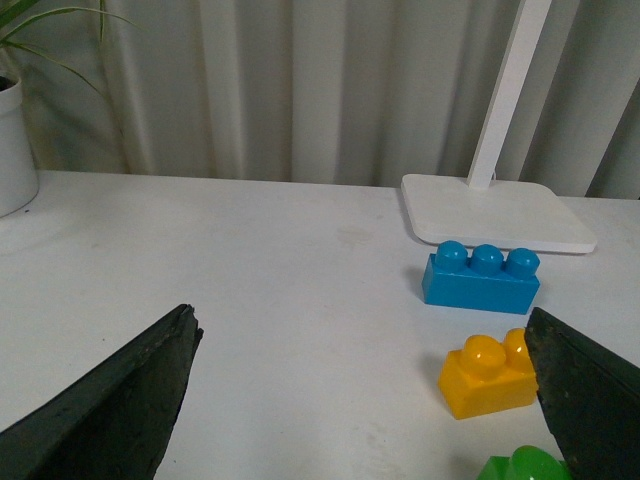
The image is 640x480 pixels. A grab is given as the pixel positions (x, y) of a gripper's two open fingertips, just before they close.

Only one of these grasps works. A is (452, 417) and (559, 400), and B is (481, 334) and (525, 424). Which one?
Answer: B

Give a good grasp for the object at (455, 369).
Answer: [[435, 364], [537, 383]]

